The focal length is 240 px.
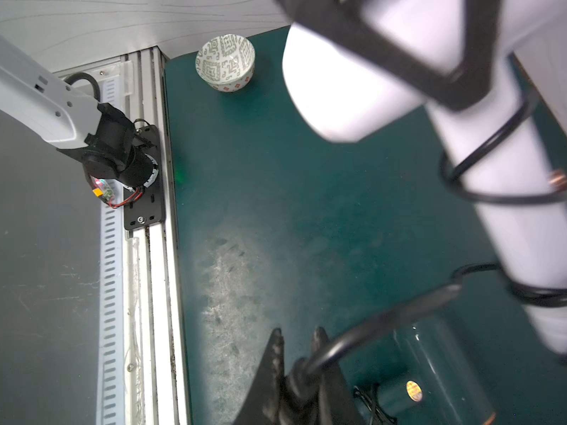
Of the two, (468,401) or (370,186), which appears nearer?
(468,401)

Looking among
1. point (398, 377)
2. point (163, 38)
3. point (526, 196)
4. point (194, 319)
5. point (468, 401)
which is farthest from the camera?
point (163, 38)

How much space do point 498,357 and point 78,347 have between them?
641 mm

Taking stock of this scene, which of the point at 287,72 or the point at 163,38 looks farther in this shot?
the point at 163,38

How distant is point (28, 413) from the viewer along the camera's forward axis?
38.5cm

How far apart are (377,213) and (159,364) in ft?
1.38

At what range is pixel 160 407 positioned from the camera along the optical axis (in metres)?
0.36

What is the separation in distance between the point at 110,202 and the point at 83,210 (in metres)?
0.07

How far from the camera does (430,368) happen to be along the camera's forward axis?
0.29 meters

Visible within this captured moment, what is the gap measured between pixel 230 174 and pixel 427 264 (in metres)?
0.38

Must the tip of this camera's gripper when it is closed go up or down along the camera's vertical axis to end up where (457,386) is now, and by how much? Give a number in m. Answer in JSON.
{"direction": "down", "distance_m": 0.141}

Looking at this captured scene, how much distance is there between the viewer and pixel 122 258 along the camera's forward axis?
17.35 inches

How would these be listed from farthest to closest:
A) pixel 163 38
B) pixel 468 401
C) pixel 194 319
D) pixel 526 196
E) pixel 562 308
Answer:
1. pixel 163 38
2. pixel 194 319
3. pixel 468 401
4. pixel 562 308
5. pixel 526 196

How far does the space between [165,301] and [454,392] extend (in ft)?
1.38

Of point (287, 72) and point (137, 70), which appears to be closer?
point (287, 72)

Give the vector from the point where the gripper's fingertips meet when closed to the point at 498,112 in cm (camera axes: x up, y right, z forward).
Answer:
(9.0, 9.0, 0.5)

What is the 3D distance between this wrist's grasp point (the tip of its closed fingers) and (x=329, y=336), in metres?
0.31

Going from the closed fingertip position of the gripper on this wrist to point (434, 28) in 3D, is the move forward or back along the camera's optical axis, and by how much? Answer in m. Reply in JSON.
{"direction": "back", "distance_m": 0.017}

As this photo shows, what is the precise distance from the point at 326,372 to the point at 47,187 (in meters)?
0.66

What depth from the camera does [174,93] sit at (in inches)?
21.64

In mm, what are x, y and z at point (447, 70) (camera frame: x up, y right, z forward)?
(48, 60, 83)

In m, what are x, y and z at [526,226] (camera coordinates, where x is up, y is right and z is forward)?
(-0.007, 0.124, 0.116)

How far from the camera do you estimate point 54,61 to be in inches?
22.61

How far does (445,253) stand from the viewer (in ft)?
1.25

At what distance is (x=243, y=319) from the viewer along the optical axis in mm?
389

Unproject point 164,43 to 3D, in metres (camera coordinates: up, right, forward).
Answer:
(0.379, -0.284, 0.580)

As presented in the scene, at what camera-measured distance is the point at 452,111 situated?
0.298 ft
